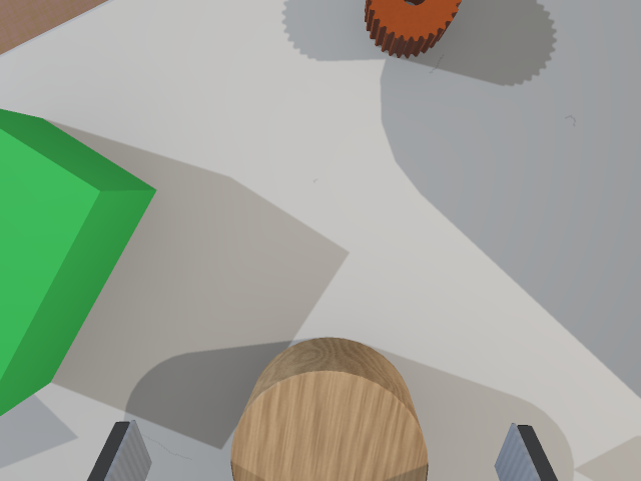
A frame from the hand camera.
* **pixel (559, 173) distance from lens:** 13 centimetres
* **sensor-to-cylinder at (330, 419) distance:** 11 centimetres
* **farthest of the gear at (409, 24) and pixel (530, 258):** Pixel (530, 258)
* **further back: pixel (111, 316) or the block at (54, 245):** Pixel (111, 316)
* **distance between the gear at (409, 24) and the block at (54, 245):** 11 centimetres
* **est. distance the cylinder at (330, 419) to pixel (530, 258):** 8 centimetres
* **pixel (14, 146) or pixel (234, 393) farther away:** Pixel (234, 393)
